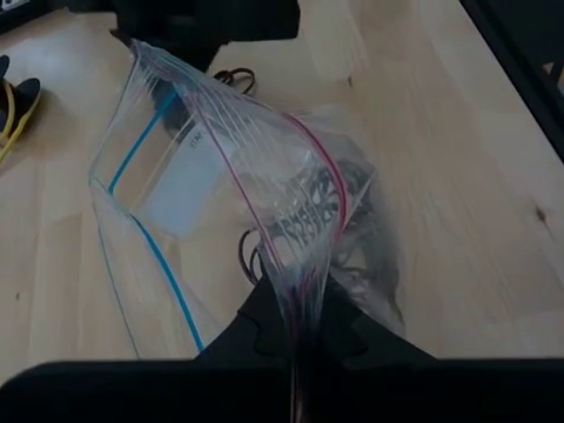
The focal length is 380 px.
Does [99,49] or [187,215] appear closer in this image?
[187,215]

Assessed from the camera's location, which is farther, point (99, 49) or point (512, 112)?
point (99, 49)

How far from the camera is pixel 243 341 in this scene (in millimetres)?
63

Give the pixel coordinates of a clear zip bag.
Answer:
[221, 176]

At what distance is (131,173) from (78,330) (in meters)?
0.127

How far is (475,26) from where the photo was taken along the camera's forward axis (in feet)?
0.920

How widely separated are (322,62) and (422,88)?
79 mm

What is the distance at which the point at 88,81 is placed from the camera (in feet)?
1.208

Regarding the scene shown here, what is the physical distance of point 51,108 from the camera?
1.204 ft

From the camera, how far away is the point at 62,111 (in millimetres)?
361

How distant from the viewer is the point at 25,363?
26.2cm

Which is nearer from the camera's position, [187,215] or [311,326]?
[311,326]

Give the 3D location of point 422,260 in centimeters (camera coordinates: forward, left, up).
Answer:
(22.6, -8.1, -2.8)

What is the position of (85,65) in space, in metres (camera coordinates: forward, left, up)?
(0.380, 0.203, 0.151)

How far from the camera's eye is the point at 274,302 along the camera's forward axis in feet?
0.262

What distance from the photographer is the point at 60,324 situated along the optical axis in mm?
268

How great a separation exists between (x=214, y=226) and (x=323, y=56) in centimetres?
15.9

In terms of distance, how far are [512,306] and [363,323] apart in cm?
17.4
